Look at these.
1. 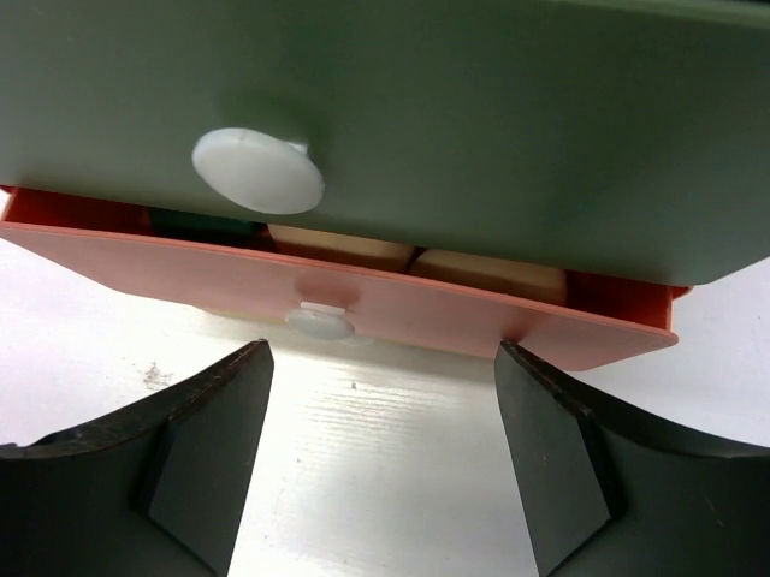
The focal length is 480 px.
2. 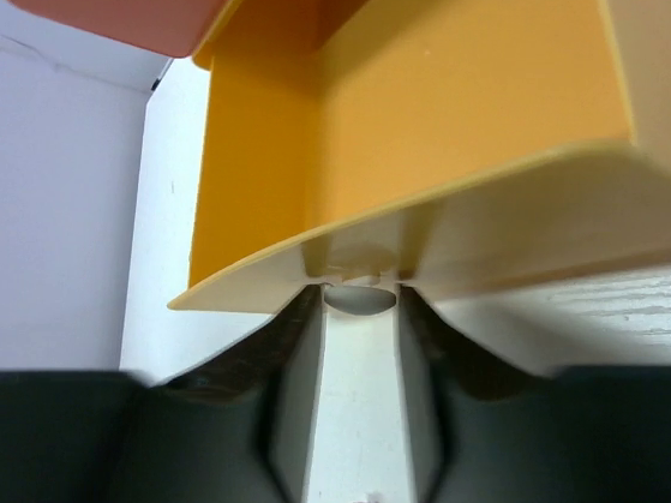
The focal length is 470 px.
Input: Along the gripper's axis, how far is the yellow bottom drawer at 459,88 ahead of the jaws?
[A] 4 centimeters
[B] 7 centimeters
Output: B
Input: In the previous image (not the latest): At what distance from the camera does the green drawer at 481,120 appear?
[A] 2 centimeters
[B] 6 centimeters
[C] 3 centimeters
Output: B
